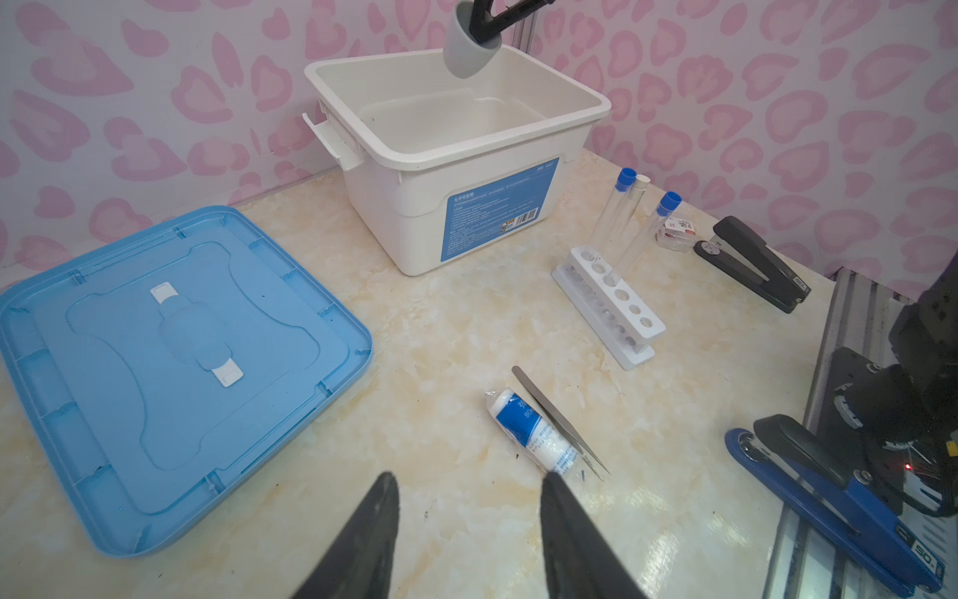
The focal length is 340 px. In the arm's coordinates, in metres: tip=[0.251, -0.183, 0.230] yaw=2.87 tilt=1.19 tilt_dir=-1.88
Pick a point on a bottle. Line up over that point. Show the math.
Bottle: pixel (532, 433)
Where the gripper would land: (432, 572)
Error right in the image ≈ 0.084 m
Error up in the image ≈ 0.092 m
Image right, in the arm's axes = (cos(yaw), sin(yaw)) = (cos(2.87), sin(2.87)) = (-0.963, 0.268)
Image up, in the arm's axes = (-sin(yaw), cos(yaw)) = (-0.268, -0.963)
Move = error right × image right + error up × image up = 0.084 × (-0.963, 0.268) + 0.092 × (-0.268, -0.963) = (-0.106, -0.066) m
Goal = tip + move = (0.251, -0.183) + (-0.106, -0.066) = (0.145, -0.249) m
Length of the move = √((-0.106)² + (-0.066)²) = 0.125 m
Lined up before moving (within 0.02 m)? 0.125 ≥ 0.02, so no
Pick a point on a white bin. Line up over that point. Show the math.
White bin: pixel (409, 217)
Where the gripper would land: (432, 572)
Error right in the image ≈ -0.044 m
Error up in the image ≈ 0.277 m
Image right, in the arm's axes = (cos(yaw), sin(yaw)) = (cos(2.87), sin(2.87)) = (-0.963, 0.268)
Image up, in the arm's axes = (-sin(yaw), cos(yaw)) = (-0.268, -0.963)
Move = error right × image right + error up × image up = -0.044 × (-0.963, 0.268) + 0.277 × (-0.268, -0.963) = (-0.032, -0.279) m
Goal = tip + move = (0.251, -0.183) + (-0.032, -0.279) = (0.219, -0.462) m
Length of the move = √((-0.032)² + (-0.279)²) = 0.281 m
Lined up before moving (within 0.02 m)? 0.281 ≥ 0.02, so no
